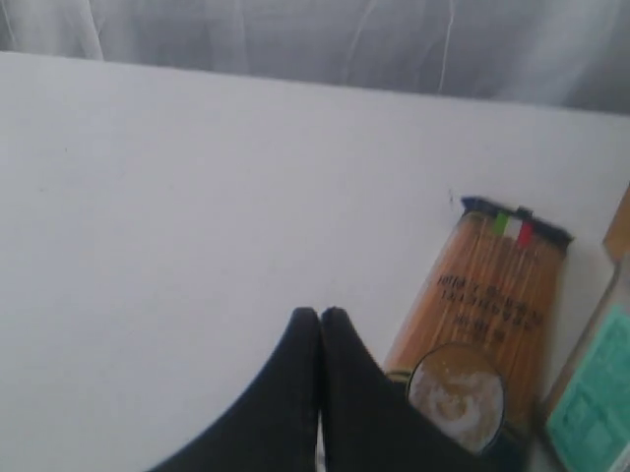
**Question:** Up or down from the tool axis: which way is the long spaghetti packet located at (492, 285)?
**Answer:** Go down.

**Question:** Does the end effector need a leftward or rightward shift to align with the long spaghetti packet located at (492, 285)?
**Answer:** Hmm, right.

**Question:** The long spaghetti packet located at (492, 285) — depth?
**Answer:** Somewhere near 34.7 centimeters.

